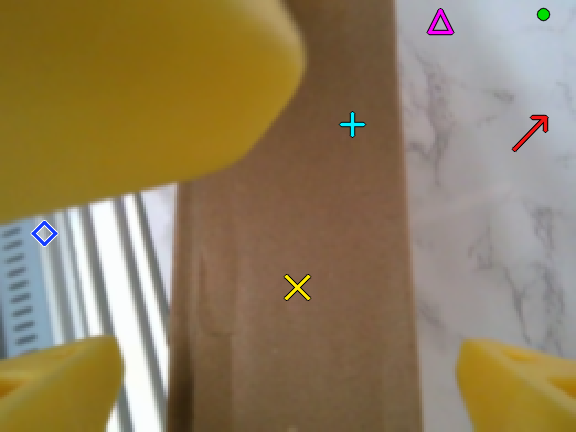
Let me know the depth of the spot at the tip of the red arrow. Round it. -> Approximately 24 cm.
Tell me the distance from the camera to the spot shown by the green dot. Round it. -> Approximately 25 cm.
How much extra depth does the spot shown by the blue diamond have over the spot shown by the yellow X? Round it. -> Estimated 20 cm.
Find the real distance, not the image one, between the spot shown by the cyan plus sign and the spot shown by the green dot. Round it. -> Somewhere around 26 cm.
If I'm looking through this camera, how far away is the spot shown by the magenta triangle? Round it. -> Maybe 26 cm.
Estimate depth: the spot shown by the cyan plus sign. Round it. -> Approximately 9 cm.
